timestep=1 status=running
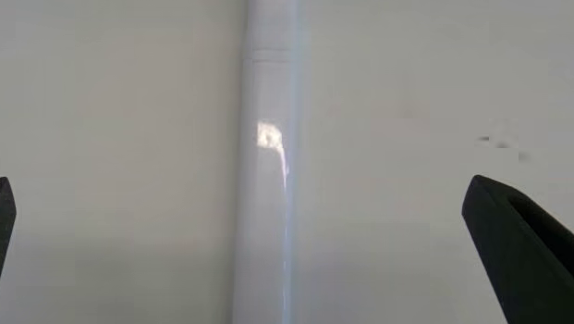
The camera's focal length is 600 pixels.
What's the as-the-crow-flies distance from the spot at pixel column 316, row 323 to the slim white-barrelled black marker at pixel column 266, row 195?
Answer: 1.7 inches or so.
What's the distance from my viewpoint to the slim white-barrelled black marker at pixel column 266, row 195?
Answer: That's 7.0 inches.
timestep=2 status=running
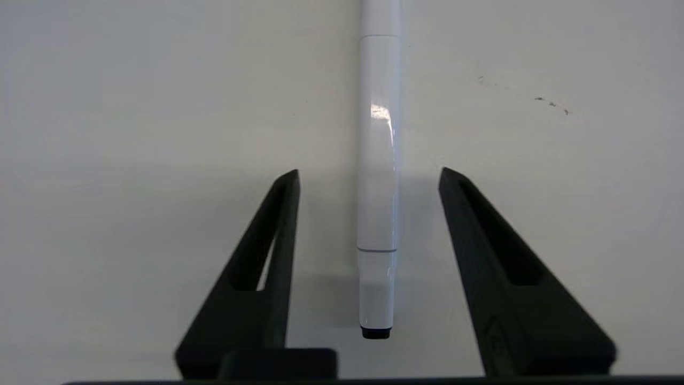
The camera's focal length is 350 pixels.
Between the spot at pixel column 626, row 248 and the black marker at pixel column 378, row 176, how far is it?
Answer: I get 4.4 inches.
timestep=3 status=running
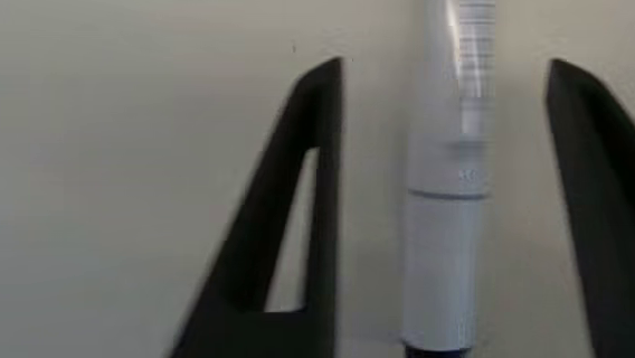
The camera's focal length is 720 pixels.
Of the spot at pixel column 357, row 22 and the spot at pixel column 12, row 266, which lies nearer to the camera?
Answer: The spot at pixel column 357, row 22, I think.
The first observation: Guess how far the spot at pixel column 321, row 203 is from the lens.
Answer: It's roughly 7.3 inches from the lens.
